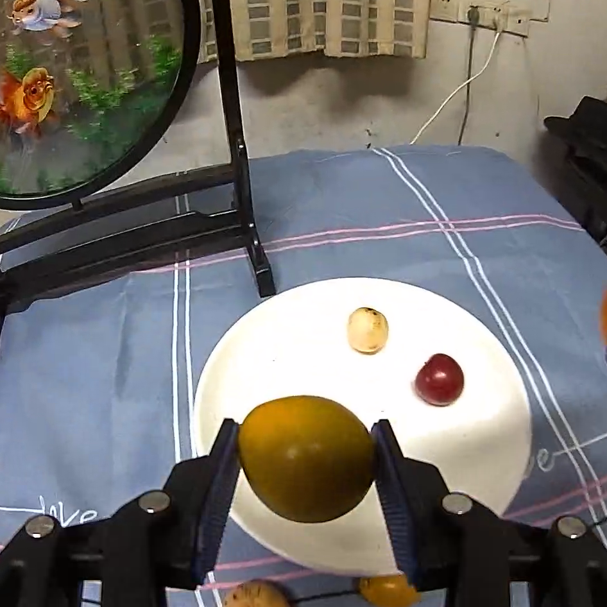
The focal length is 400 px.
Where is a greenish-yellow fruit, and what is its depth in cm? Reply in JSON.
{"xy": [304, 457], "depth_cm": 9.9}
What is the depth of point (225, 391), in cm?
30.4
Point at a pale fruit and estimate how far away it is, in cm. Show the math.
Pixel: (367, 330)
Edge pixels: (367, 307), (367, 355)
Apparent span = 355 - 307 = 48 px
Physical span ≈ 4.0 cm
Distance = focal length · physical span / apparent span = 400 · 4.0 / 48 = 33.3 cm
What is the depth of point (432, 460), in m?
0.28
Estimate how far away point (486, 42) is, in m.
0.80
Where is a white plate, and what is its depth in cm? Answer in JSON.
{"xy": [496, 434], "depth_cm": 27.5}
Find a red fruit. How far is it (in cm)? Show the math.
Pixel: (440, 379)
Edge pixels: (424, 402), (457, 361)
Apparent span = √((457 - 424)² + (402 - 361)²) = 53 px
Physical span ≈ 4.1 cm
Distance = focal length · physical span / apparent span = 400 · 4.1 / 53 = 30.9 cm
